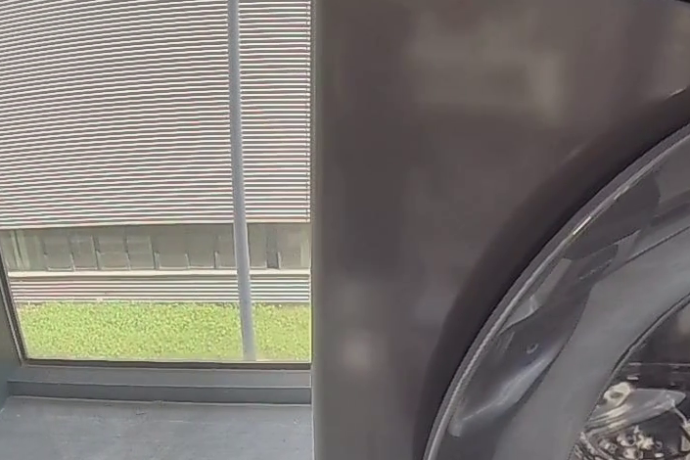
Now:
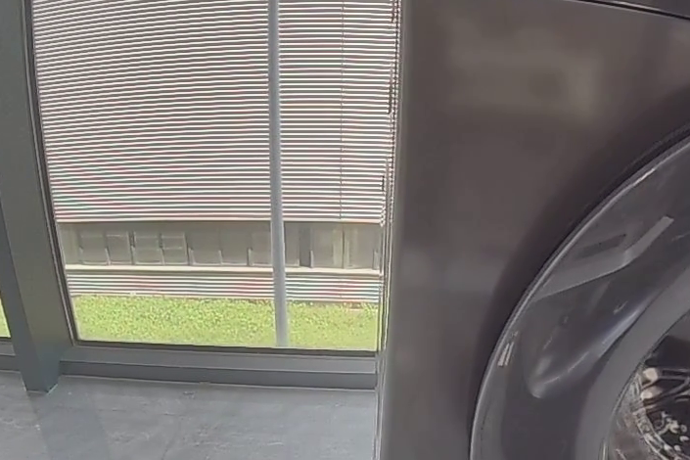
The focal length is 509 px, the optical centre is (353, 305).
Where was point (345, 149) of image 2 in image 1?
[307, 148]
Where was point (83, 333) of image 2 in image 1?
[33, 350]
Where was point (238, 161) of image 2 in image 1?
[200, 164]
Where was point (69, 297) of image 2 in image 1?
[16, 313]
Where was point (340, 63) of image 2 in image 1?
[303, 63]
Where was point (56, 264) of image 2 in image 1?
[0, 280]
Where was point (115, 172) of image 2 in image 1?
[77, 179]
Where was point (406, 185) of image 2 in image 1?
[335, 195]
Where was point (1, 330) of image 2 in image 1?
out of view
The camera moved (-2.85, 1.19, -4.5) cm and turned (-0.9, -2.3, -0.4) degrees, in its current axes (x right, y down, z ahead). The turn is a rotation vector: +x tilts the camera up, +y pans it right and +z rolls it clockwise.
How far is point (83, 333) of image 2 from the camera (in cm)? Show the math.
Same point in image 1: (33, 350)
Lens distortion: too large to triangulate
Depth by eye ≈ 123.2 cm
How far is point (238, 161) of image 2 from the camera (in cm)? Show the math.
Same point in image 1: (200, 164)
Lens distortion: too large to triangulate
Depth by eye ≈ 103.5 cm
